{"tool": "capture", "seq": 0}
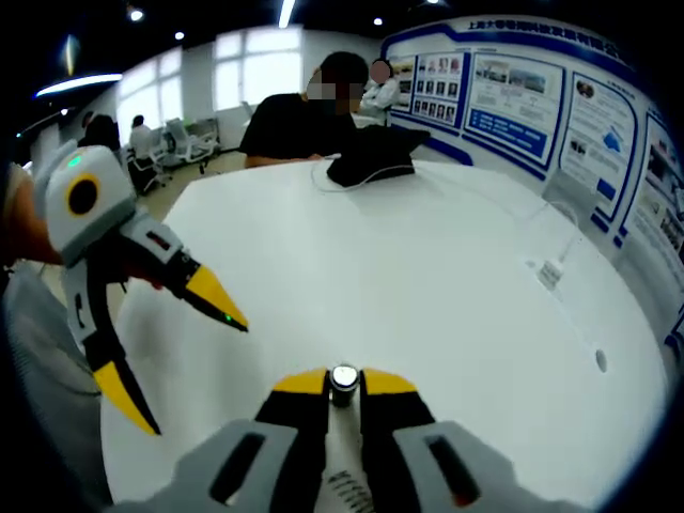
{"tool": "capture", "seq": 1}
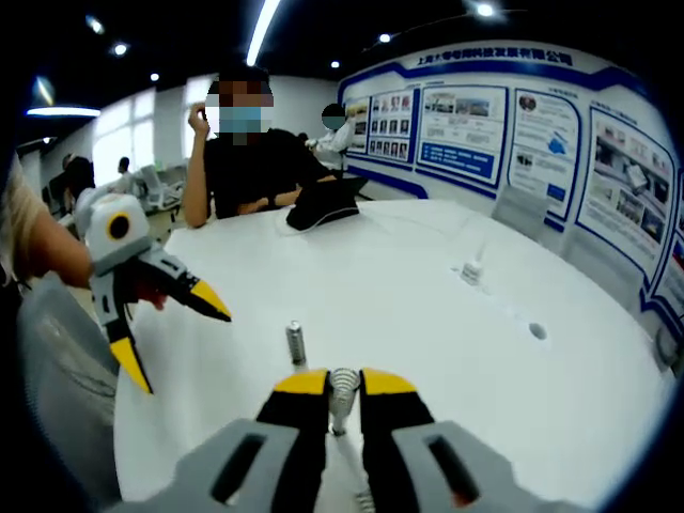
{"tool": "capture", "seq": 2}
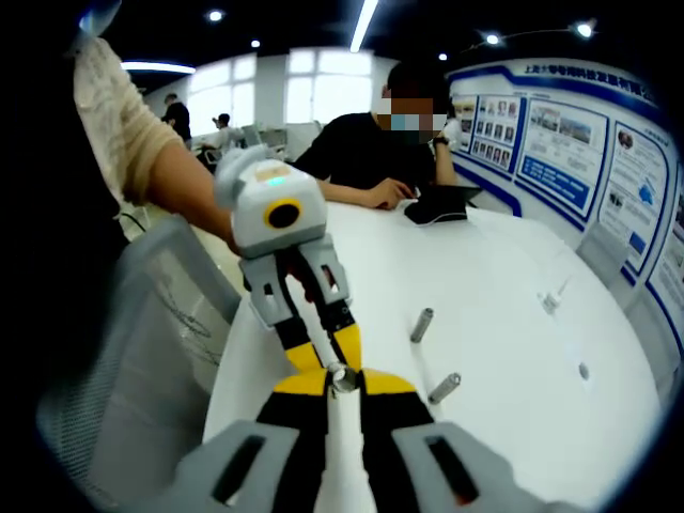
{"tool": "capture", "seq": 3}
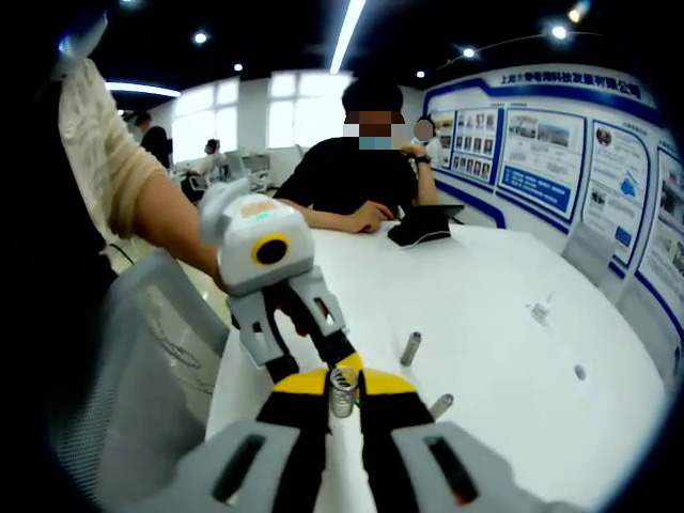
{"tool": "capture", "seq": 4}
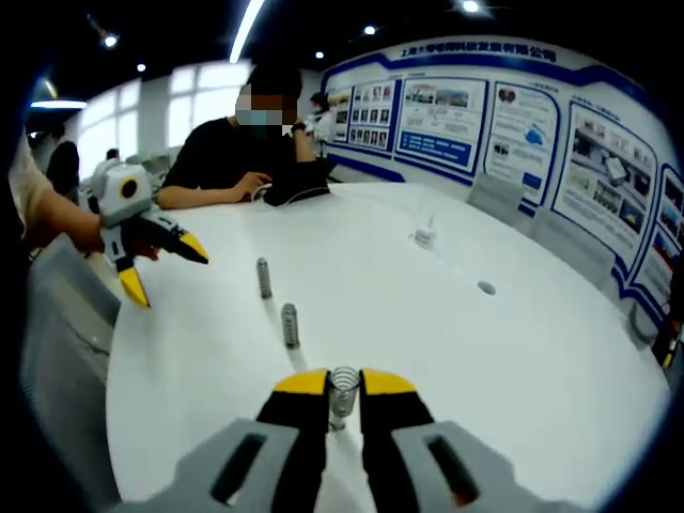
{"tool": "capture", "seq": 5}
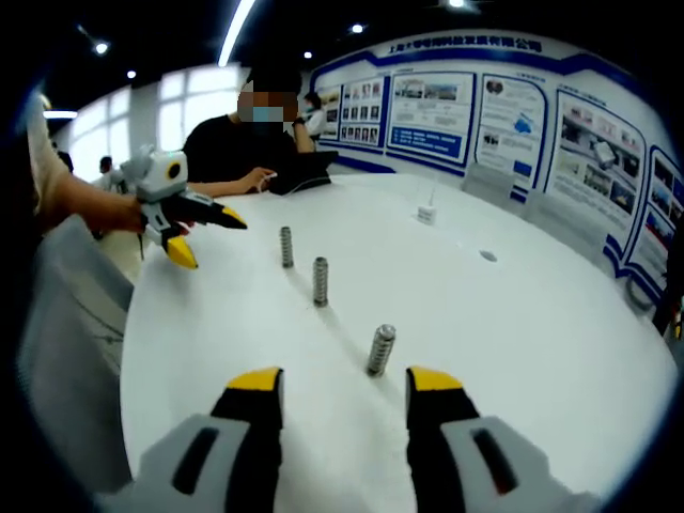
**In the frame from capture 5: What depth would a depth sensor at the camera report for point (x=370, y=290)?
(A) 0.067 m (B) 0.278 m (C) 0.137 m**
B

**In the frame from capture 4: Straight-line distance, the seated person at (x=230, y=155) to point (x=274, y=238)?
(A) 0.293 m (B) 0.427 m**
B

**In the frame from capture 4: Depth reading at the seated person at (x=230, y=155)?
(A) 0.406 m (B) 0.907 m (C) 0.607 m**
C

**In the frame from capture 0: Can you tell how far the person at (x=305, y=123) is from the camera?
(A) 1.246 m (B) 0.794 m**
B

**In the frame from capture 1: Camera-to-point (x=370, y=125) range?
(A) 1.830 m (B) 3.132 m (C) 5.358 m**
B

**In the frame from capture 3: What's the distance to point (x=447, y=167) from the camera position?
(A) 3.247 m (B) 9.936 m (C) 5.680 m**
A

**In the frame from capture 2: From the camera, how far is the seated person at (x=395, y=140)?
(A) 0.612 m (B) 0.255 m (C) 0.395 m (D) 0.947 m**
A

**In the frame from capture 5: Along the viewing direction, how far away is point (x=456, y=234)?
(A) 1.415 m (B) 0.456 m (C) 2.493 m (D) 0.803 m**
B

